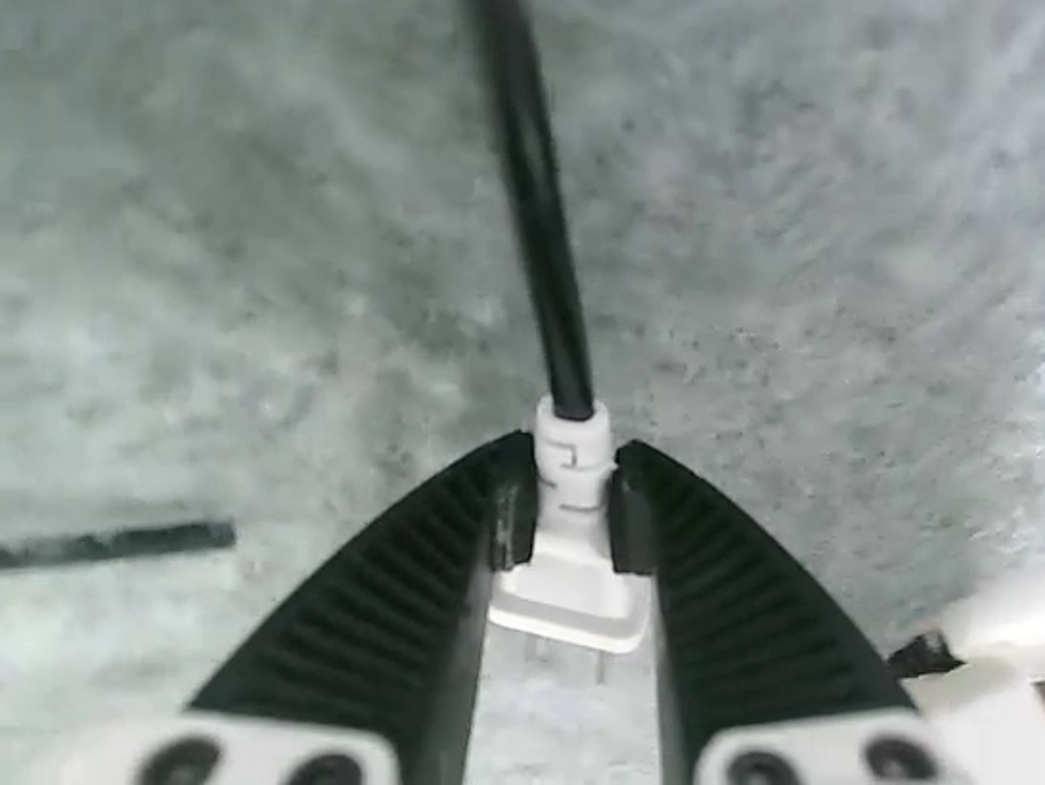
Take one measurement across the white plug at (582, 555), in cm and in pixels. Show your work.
Real span: about 3.1 cm
Edge pixels: (563, 640), (612, 431)
Apparent span = sqrt((612 - 563)^2 + (640 - 431)^2) = 215 px
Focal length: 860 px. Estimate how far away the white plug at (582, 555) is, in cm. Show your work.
Distance = focal length * real span / apparent span = 860 * 3.1 / 215 = 12.4 cm
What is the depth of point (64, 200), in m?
0.102
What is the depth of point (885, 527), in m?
0.181
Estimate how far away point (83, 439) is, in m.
0.126
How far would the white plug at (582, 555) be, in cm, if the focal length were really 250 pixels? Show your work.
Distance = focal length * real span / apparent span = 250 * 3.1 / 215 = 3.6 cm
